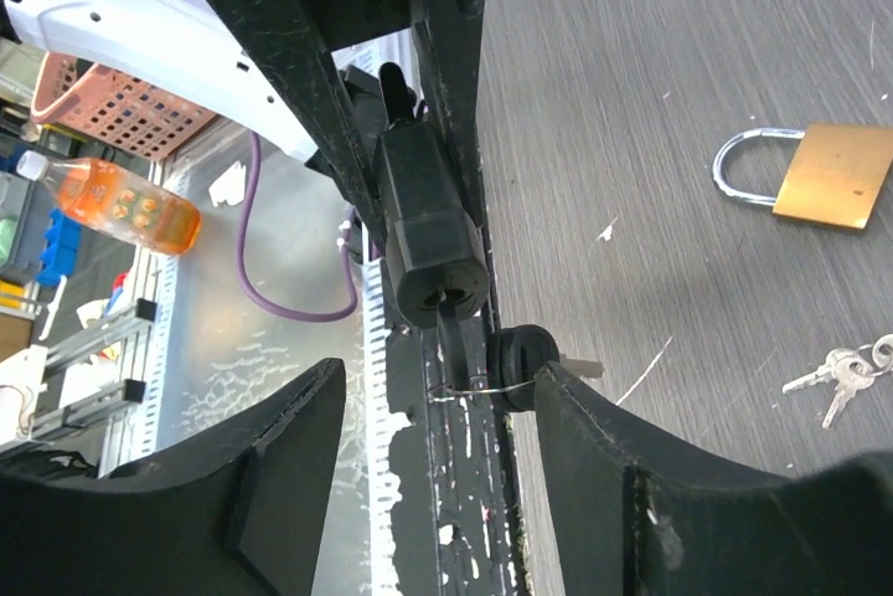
Would the brass padlock at (846,152) appear on the left or right if this photo were shown unmirrored?
Answer:
right
Would the brass padlock at (846,152) be right of centre in a horizontally flipped copy of this image?
Answer:
no
With y measured upward from the image's bottom edge, which of the thin silver key at (820,375) or the brass padlock at (846,152) comes first when sorting by y ascending?
Answer:
the thin silver key
